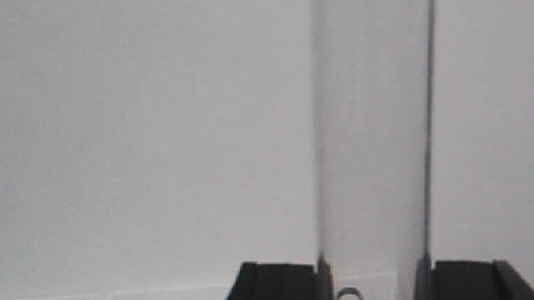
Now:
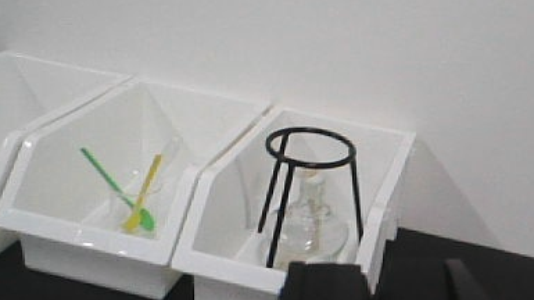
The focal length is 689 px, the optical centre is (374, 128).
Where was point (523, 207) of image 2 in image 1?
out of view
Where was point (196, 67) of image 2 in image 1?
[170, 262]
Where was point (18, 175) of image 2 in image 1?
out of view
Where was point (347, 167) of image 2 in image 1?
out of view
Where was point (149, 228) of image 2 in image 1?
out of view
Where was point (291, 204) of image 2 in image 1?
out of view
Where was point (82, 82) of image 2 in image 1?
out of view
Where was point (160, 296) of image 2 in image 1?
out of view
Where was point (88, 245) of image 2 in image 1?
out of view
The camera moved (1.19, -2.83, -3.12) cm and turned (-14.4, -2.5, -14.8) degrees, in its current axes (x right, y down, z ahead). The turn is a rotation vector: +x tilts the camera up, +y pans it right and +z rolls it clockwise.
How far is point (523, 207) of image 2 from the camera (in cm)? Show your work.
Same point in image 1: out of view, so can't triangulate
Depth: about 72.9 cm
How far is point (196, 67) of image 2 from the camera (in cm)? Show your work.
Same point in image 1: (170, 262)
Lens distortion: small
Without the rotation = (170, 262) rotated by (14.4, 2.5, 14.8) degrees = (199, 37)
Parallax in y = 37 - 67 = -30 px
Pixels from centre = 37 - 128 = -91 px
Depth = (focal length * move down - pixels from centre * move ahead) / parallax = (689 * (-2.83) - (-91) * (-3.12)) / (-30) = (-1949.87 - 283.92) / (-30) = -2233.79 / (-30) = 74.5 cm
